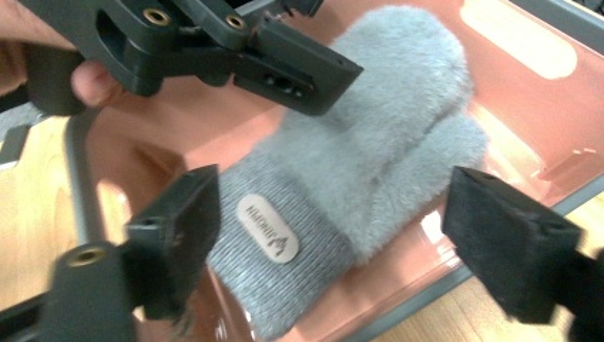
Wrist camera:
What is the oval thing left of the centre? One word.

Label

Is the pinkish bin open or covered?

Open, with no cover

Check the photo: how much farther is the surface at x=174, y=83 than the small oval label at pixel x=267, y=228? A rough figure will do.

6 cm.

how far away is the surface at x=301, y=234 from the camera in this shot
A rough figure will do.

15 cm.

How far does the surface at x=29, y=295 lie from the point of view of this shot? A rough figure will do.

23 cm.

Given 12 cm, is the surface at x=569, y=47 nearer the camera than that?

No.

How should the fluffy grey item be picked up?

Pinch a fold of the soft fabric and lift it gently clear of the bin's sides.

